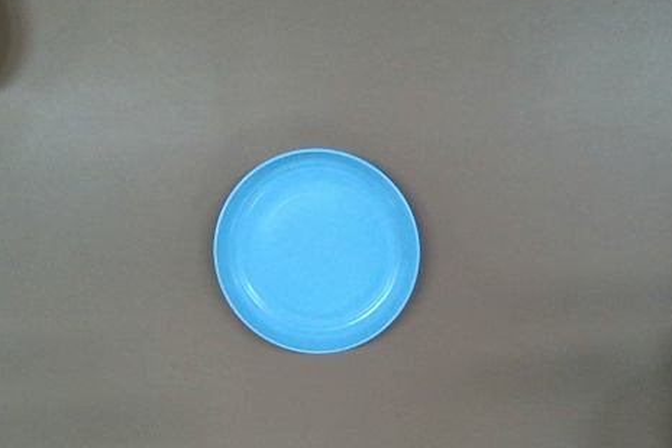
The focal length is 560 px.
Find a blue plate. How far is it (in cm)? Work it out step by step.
Position in the image: (317, 250)
Endpoints: (213, 250), (420, 250)
Apparent size = 420 - 213 = 207 px
Actual size: about 20.2 cm
Distance from the camera = focal length * actual size / apparent size = 560 * 20.2 / 207 = 54.6 cm
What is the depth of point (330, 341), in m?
0.569
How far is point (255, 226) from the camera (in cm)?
55.4
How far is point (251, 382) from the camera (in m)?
0.594
